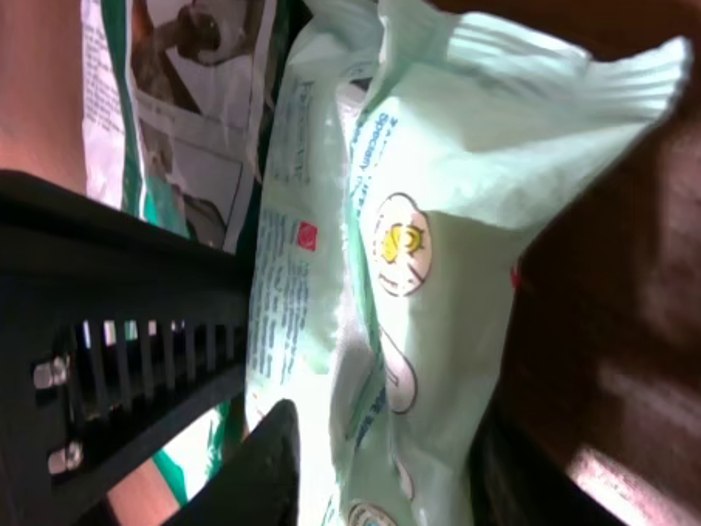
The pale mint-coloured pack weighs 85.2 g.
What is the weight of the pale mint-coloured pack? 85.2 g
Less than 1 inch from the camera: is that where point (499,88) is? nope
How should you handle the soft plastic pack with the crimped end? Grip it gently, without tearing the wrapper.
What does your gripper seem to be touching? The pale green plastic pack.
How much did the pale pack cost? I can't tell its price from the photo.
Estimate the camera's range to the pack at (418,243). roughly 2.9 inches
